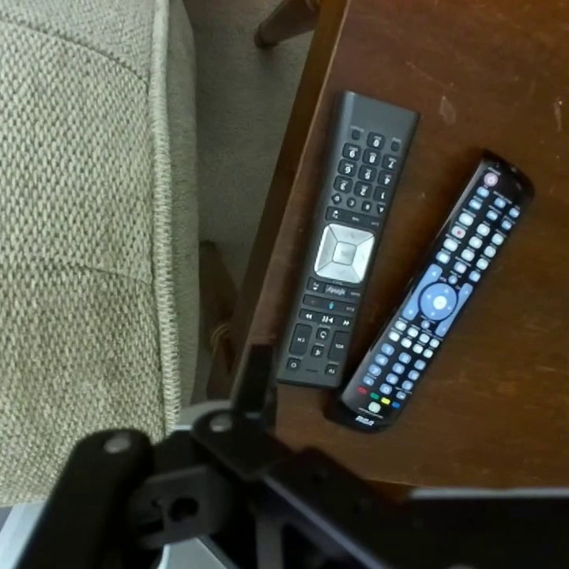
### Give the true size of the black remote @ [369, 404] along its longest axis.
a. 202 millimetres b. 373 millimetres
a

### What's the silver square @ [348, 242]'s width?
a. 32 millimetres b. 68 millimetres
a

### From the camera, how far is the black remote @ [369, 404]?
a. 256 millimetres b. 388 millimetres
b

### How far is the black remote @ [369, 404] from the silver square @ [348, 242]?
a. 227 millimetres b. 55 millimetres c. 463 millimetres d. 111 millimetres
d

